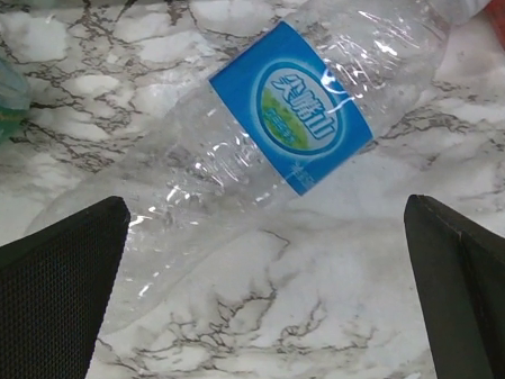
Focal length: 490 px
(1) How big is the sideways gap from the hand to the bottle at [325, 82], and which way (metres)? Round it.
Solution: right by 0.02 metres
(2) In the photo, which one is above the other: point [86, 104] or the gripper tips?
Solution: point [86, 104]
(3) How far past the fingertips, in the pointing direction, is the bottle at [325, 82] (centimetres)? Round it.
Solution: 5 centimetres
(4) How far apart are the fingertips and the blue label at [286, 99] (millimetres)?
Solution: 47 millimetres
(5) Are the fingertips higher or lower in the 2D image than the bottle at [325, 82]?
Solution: lower
